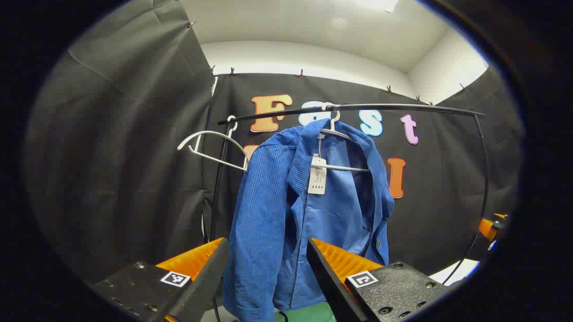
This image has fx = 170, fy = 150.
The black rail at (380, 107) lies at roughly 34.7 centimetres from the camera.
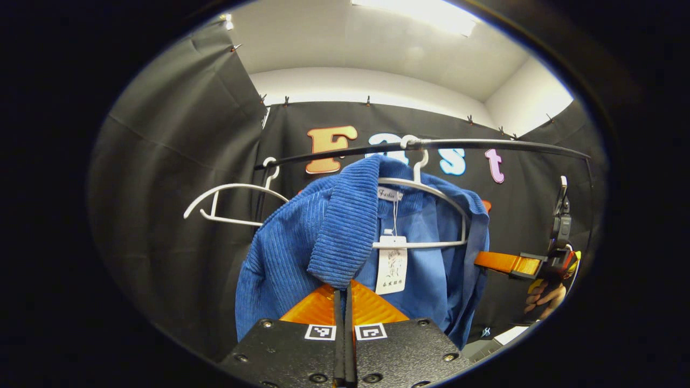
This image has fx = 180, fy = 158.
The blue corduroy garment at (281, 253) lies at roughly 14.4 centimetres from the camera.
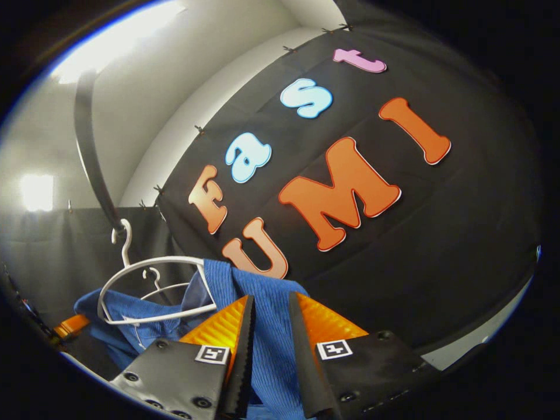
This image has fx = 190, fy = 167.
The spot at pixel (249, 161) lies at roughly 79.2 centimetres from the camera.
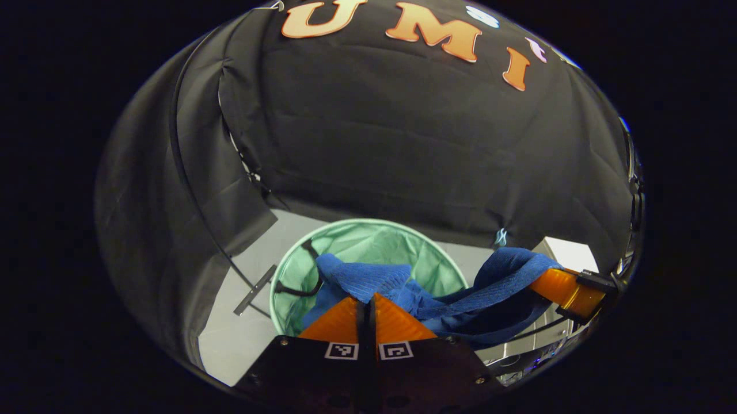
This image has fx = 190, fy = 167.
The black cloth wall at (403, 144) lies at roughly 66.6 centimetres from the camera.
